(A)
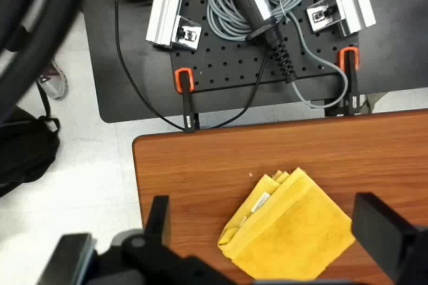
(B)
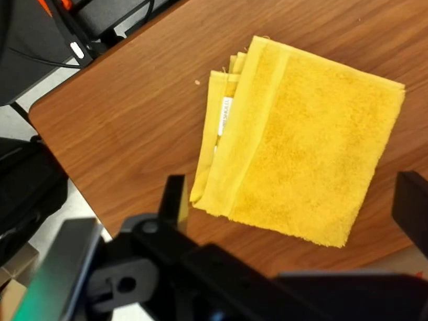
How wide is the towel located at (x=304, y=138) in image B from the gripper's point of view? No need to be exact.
18 cm

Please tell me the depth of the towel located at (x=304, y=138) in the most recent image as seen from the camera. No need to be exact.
39 cm

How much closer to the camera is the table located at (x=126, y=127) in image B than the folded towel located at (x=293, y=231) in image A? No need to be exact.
14 cm

